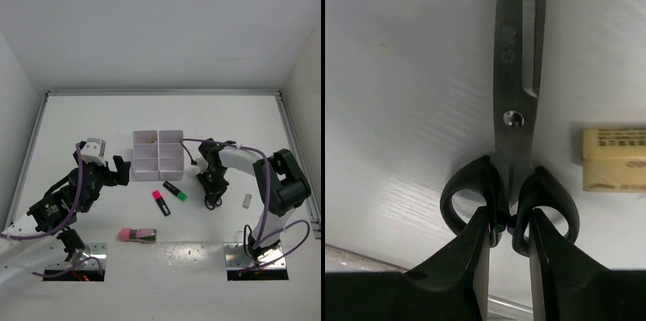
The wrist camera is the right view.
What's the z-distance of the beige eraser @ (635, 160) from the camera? 9.7 cm
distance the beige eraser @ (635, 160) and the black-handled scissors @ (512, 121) 4.1 cm
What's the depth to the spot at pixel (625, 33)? 7.8 cm
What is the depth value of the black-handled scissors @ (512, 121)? 10.3 cm
